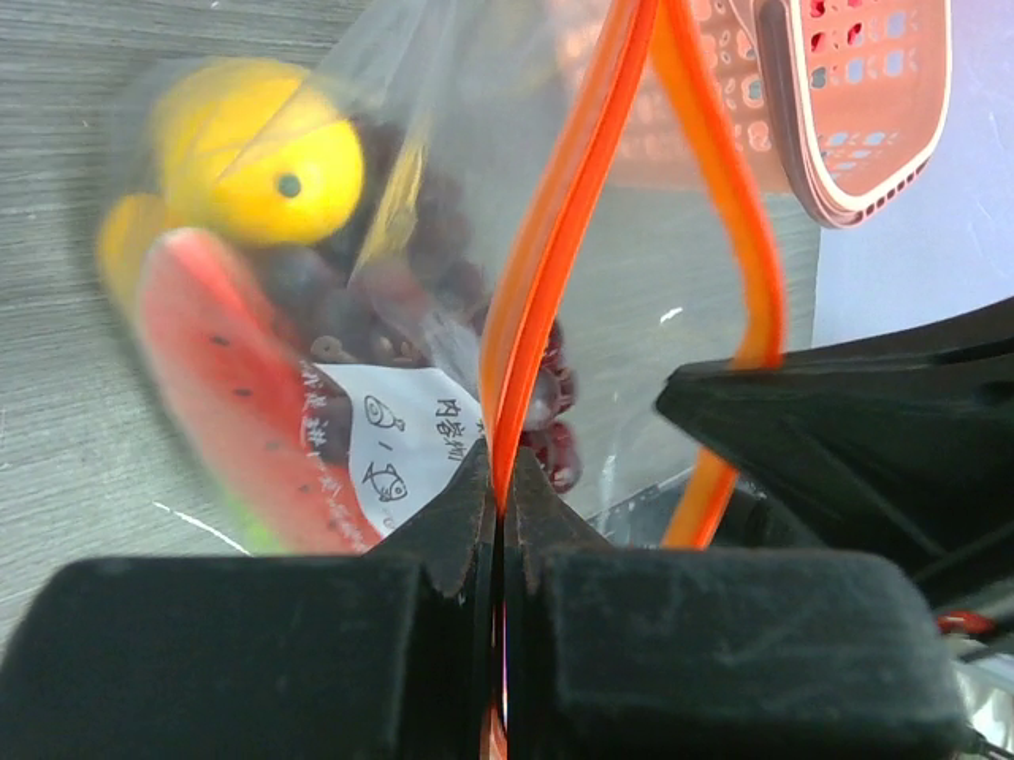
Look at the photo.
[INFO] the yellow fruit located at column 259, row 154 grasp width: 8.7 cm
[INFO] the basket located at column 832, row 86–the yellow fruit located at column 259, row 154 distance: 38.8 cm
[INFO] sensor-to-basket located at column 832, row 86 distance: 42.8 cm
